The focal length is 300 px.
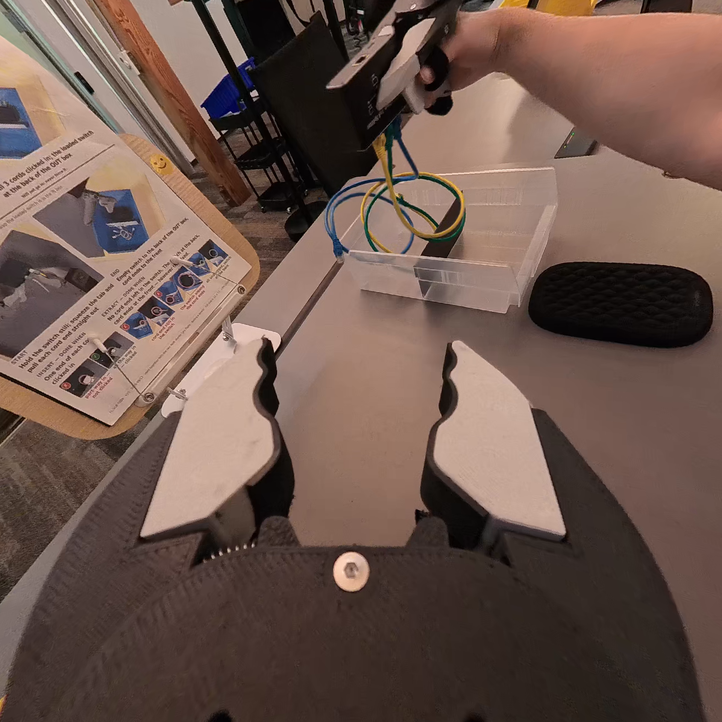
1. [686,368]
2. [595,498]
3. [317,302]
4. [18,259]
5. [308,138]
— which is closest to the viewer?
[595,498]

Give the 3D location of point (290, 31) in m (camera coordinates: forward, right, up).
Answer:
(2.421, -0.567, 2.631)

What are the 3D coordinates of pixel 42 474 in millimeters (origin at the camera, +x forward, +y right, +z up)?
(1688, -1774, -632)

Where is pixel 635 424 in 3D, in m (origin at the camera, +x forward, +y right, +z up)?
(0.323, 0.293, -0.068)

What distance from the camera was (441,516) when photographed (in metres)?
0.072

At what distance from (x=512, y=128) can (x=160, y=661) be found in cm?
107.4

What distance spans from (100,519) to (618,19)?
20.05 inches

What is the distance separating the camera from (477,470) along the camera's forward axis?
71 millimetres

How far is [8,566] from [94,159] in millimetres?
2072

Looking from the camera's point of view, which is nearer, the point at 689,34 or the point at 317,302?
the point at 689,34

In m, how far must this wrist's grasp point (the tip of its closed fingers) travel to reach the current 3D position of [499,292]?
0.345

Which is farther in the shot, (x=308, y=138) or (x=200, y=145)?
(x=200, y=145)

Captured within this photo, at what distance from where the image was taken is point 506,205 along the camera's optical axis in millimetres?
513

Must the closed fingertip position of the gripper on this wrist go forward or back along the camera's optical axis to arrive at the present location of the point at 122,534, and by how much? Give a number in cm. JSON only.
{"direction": "back", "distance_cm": 8.5}

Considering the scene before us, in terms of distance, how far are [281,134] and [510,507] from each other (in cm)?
287.2

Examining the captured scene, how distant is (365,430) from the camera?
16.45 inches

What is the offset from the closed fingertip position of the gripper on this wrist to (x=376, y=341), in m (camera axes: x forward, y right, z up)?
(0.357, 0.026, 0.023)

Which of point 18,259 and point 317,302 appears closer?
point 18,259

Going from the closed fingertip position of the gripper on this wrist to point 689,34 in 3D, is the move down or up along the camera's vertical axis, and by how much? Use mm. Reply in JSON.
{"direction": "up", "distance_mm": 267}

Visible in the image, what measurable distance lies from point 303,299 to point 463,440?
583 mm

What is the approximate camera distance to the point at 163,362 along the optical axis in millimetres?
395

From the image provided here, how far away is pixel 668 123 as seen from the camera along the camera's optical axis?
0.923ft

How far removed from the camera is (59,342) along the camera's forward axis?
1.106 feet

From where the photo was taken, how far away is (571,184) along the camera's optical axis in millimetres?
561

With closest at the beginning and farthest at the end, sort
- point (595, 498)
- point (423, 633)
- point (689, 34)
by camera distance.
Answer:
point (423, 633), point (595, 498), point (689, 34)

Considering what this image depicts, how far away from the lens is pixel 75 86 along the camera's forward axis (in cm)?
279.4

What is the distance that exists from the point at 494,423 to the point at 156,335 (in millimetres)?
436
